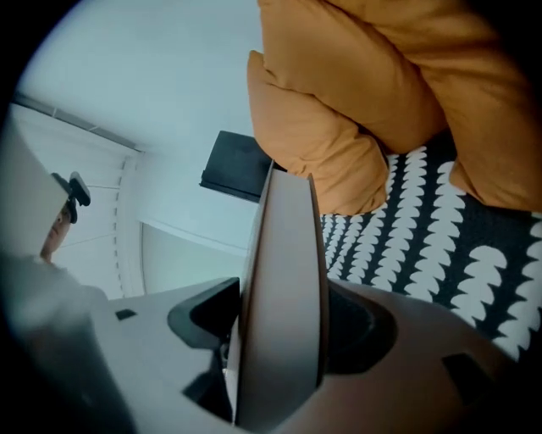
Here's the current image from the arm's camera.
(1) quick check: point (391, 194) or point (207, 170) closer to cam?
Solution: Point (391, 194).
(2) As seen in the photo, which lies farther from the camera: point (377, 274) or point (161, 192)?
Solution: Point (161, 192).
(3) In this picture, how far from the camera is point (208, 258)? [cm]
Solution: 148.2 centimetres.
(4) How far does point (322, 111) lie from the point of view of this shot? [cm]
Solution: 20.5 centimetres.
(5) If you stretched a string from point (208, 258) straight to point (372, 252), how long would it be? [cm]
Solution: 170.5 centimetres.
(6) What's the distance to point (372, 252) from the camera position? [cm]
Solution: 19.2 centimetres.
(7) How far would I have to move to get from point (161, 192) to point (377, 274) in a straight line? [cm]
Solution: 199.1 centimetres.
